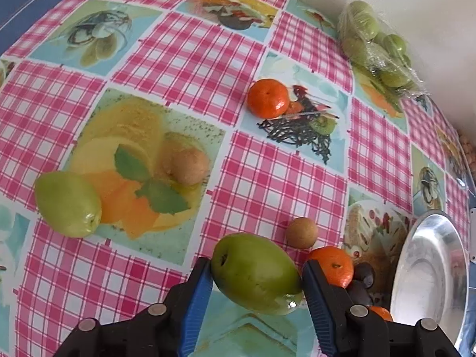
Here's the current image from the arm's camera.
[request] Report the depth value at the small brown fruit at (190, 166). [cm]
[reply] Roughly 15.8cm
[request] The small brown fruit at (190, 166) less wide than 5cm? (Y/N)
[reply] Y
